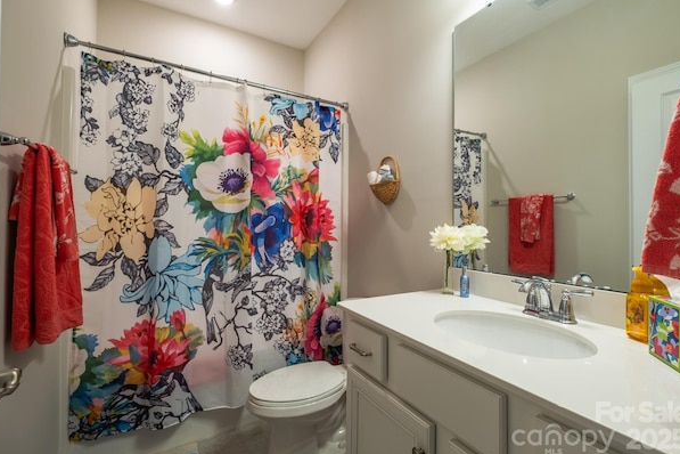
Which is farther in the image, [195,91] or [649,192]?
[195,91]

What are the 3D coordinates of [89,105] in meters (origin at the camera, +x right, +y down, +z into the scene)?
(-1.14, -0.56, 1.39)

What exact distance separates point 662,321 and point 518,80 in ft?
2.84

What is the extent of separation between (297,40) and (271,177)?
4.56ft

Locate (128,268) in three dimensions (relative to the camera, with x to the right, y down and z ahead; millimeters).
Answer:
(-1011, 198, 1451)

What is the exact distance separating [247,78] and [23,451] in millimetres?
2317

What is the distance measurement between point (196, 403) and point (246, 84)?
1.72 m

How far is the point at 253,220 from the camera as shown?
1.66 metres

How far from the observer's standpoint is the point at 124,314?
57.1 inches

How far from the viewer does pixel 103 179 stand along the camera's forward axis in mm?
1413

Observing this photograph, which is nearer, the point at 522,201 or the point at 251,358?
the point at 522,201

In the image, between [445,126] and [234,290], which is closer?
[445,126]

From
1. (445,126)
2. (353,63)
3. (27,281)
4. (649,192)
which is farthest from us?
(353,63)

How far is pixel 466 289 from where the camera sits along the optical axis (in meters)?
1.15

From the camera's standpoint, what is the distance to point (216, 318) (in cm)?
160

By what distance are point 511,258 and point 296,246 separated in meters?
1.13

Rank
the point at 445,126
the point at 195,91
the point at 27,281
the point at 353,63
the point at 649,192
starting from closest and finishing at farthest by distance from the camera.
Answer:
the point at 649,192
the point at 27,281
the point at 445,126
the point at 195,91
the point at 353,63

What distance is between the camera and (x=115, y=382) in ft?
4.74

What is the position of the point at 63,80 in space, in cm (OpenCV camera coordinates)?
(-123, -65, 135)

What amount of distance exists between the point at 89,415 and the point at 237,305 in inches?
30.5

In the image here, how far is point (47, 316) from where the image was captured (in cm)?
97

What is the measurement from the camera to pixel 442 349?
2.21 feet

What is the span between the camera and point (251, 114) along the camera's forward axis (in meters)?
1.70
